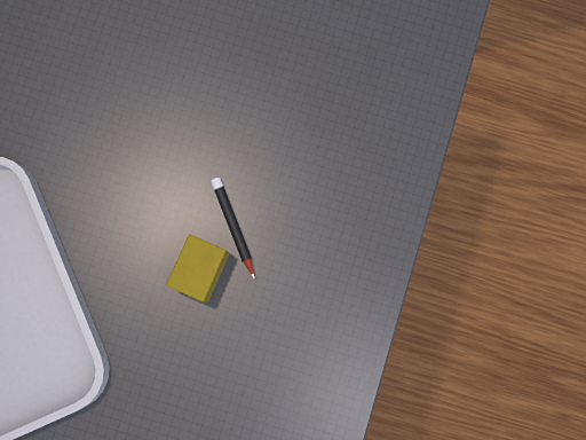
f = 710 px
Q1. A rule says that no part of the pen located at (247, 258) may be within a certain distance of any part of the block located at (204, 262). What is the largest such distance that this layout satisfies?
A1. About 0.8 cm.

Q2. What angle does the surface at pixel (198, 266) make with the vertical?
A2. About 90 degrees.

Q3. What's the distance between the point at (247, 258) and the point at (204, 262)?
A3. About 5.3 cm.

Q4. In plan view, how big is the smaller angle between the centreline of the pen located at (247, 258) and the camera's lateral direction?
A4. About 68 degrees.

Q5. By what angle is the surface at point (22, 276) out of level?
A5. About 0 degrees.

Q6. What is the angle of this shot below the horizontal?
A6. About 83 degrees.

